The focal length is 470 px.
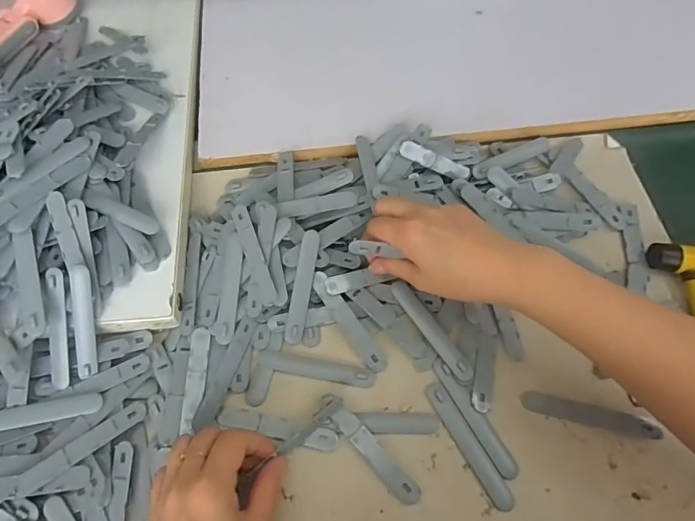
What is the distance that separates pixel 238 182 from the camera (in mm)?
457

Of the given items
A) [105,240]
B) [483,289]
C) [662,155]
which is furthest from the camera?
[662,155]

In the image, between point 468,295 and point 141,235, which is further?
point 141,235

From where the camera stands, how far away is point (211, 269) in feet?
1.314

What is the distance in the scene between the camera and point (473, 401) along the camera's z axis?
0.379m

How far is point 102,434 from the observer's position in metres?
0.342

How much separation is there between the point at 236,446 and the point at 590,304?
241mm

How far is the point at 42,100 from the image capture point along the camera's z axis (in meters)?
0.394

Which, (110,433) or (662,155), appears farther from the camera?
(662,155)

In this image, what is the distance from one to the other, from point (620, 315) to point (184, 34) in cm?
49.6

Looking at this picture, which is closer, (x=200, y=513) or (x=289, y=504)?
(x=200, y=513)

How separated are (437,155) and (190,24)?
1.054 ft

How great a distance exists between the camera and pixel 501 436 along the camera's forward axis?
372 mm

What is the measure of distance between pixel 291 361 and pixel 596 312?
8.71 inches

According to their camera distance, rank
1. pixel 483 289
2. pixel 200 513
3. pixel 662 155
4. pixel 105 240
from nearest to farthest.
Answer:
pixel 200 513 < pixel 483 289 < pixel 105 240 < pixel 662 155

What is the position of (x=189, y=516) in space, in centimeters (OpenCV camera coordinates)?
(-9.2, 14.7, 27.2)

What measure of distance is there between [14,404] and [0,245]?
12.2 cm

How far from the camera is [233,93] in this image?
49.4 cm

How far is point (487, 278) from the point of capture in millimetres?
335

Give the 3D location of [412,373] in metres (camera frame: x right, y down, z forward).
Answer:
(0.051, 0.090, 0.390)

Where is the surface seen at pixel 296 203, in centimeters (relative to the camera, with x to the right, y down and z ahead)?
(-4.6, -5.1, 41.2)

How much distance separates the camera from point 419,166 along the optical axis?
44.9 cm

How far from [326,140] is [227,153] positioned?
0.100m
